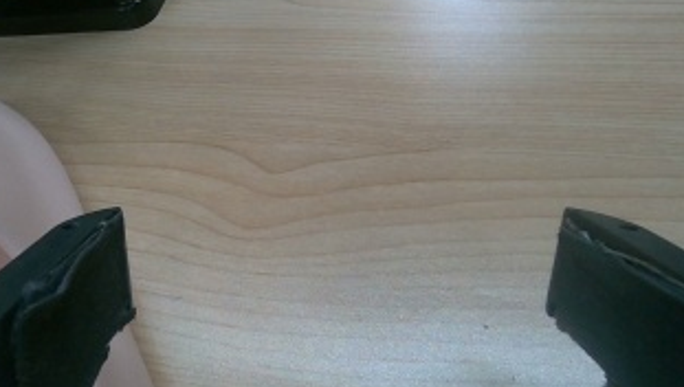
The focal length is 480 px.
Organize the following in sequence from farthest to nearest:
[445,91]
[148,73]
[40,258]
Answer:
[148,73] → [445,91] → [40,258]

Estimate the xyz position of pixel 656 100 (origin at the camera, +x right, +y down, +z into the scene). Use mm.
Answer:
(112, -34, 183)

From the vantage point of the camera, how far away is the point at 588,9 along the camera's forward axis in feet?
0.706

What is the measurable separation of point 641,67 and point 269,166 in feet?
0.480

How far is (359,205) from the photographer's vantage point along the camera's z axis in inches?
6.65

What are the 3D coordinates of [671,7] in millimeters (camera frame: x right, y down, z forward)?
(135, -76, 210)

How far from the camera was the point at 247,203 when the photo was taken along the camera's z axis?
174mm

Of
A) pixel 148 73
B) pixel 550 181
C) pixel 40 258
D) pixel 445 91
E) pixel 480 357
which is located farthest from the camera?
pixel 148 73

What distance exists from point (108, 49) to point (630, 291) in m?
0.248

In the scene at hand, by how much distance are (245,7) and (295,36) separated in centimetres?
4.0

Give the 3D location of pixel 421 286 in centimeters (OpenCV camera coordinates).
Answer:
(2.4, 2.9, 15.0)

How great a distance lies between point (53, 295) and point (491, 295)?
11.9 cm

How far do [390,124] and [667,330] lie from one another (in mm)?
129

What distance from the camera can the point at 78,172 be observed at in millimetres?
192

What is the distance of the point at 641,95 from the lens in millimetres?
185

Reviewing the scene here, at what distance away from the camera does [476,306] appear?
0.475ft

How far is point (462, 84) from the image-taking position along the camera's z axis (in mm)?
197

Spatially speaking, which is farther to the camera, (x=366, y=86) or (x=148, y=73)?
(x=148, y=73)

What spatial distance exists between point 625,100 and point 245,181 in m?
0.143

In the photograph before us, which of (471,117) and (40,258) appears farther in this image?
(471,117)

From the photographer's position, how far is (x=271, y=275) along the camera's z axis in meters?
0.157

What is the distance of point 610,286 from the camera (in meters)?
0.081
